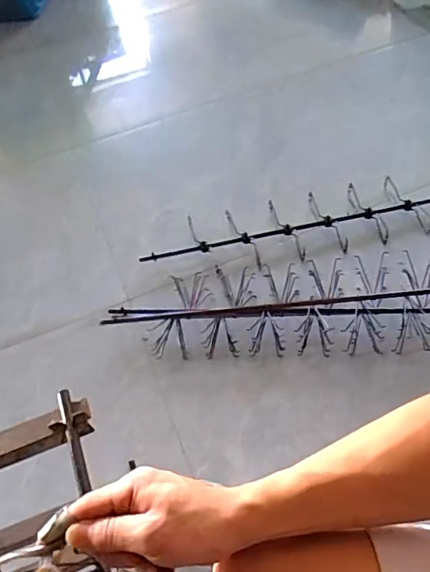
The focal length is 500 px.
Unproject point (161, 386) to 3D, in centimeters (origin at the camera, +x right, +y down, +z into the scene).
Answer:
(-9.3, 18.1, 90.5)

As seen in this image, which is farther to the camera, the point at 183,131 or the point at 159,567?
the point at 183,131

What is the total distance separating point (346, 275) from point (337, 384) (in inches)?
8.50

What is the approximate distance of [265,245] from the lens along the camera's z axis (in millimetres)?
1044

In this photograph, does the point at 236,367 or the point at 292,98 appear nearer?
the point at 236,367

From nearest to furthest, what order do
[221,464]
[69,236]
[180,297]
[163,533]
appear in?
[163,533]
[221,464]
[180,297]
[69,236]

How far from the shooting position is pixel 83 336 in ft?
3.08

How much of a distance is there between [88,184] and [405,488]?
0.99 m

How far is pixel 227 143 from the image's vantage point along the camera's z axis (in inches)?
46.20

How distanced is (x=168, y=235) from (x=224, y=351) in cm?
33.1

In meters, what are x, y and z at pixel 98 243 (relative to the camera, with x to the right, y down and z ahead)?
(-0.238, -0.084, 1.093)

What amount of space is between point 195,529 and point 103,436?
21.10 inches

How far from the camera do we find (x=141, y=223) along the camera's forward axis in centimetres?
113.9

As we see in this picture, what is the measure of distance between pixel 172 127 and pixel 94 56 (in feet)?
2.60

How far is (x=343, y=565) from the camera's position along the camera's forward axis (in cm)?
33.9

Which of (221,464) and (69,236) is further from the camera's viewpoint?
(69,236)

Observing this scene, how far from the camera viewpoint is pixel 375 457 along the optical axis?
13.58 inches

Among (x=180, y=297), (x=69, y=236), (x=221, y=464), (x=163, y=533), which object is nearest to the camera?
(x=163, y=533)

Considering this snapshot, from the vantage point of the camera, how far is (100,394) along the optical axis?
87.2 cm

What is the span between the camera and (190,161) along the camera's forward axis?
3.855ft

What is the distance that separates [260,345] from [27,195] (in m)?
0.62

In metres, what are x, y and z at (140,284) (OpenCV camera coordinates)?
(-0.146, -0.001, 1.043)

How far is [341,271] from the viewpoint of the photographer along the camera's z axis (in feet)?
3.08
